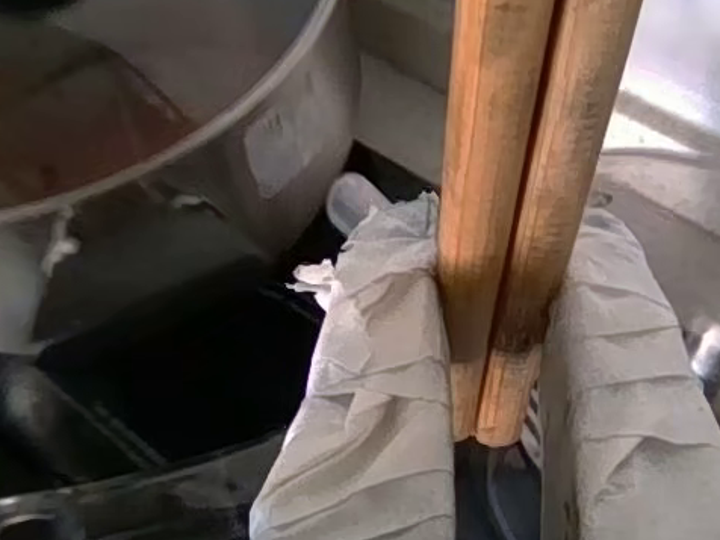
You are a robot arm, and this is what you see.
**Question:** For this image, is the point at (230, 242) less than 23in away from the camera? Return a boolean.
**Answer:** true

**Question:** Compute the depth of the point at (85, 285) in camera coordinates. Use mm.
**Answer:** 292mm

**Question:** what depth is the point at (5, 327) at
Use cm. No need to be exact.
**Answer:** 35cm

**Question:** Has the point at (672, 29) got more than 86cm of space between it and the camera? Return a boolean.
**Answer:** false

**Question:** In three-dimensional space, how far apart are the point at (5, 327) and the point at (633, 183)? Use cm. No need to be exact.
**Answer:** 28cm

